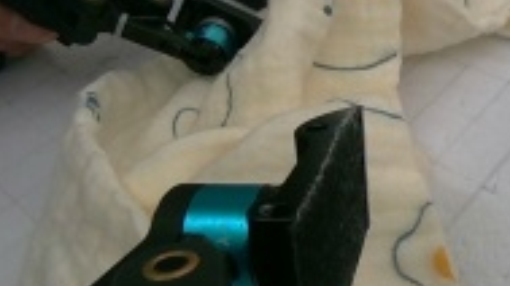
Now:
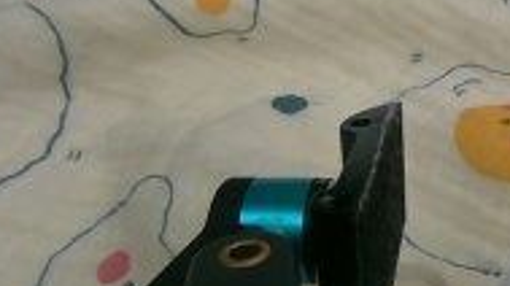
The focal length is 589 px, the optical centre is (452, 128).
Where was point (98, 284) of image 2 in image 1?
hidden
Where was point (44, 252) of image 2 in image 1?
hidden
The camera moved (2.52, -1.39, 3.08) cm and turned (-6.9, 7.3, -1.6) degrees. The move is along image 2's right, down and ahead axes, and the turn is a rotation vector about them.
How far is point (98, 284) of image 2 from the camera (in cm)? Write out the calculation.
Match in image 1: hidden, so can't triangulate
Depth ≈ 13.9 cm
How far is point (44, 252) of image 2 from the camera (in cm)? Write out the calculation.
Match in image 1: hidden, so can't triangulate
Depth ≈ 14.5 cm
